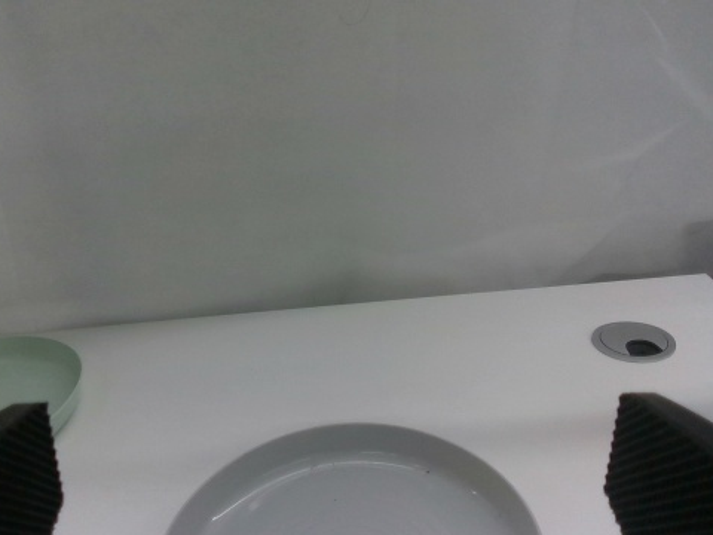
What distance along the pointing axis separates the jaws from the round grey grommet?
354 millimeters
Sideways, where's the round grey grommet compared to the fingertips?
right 230 millimeters
